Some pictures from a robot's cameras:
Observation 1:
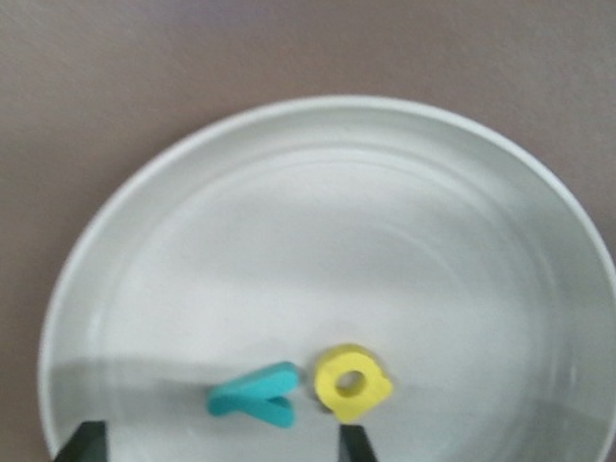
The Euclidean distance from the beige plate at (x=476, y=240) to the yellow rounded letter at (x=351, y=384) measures 6.9 centimetres.
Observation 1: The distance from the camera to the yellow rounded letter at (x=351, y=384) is 19.7 centimetres.
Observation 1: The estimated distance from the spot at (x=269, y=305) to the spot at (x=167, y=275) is 3.8 centimetres.
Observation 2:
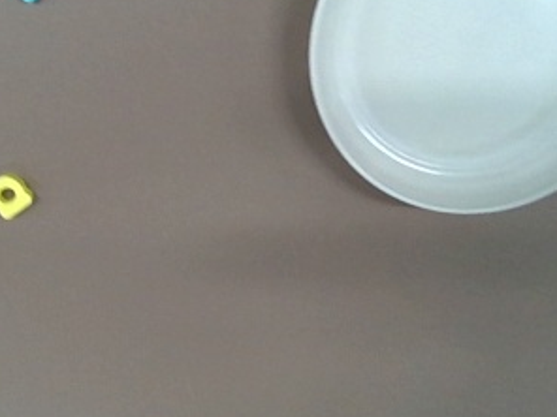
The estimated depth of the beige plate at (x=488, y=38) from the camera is 44.3 centimetres.
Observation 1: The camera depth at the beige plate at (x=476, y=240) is 19.0 centimetres.
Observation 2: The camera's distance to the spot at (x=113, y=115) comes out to 44.7 centimetres.
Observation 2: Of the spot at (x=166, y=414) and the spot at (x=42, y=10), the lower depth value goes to the spot at (x=42, y=10).
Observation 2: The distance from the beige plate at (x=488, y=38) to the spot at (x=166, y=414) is 33.4 centimetres.
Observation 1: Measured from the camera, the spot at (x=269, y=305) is 18.9 centimetres away.
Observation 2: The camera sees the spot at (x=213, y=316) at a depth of 50.0 centimetres.
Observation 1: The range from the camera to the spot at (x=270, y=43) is 17.7 centimetres.
